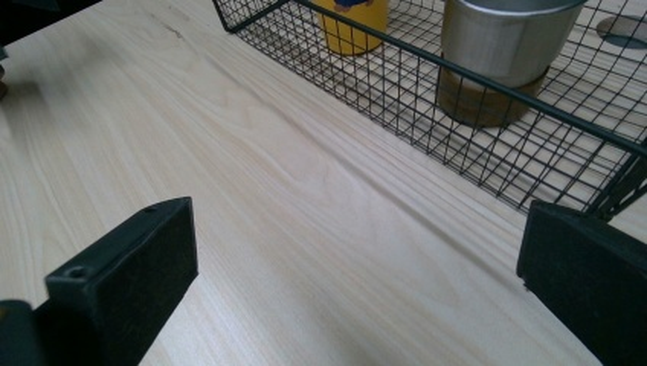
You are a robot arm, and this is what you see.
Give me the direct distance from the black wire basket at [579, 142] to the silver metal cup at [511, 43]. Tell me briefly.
roughly 9.3 cm

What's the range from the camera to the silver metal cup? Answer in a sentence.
It's 17.7 cm away.

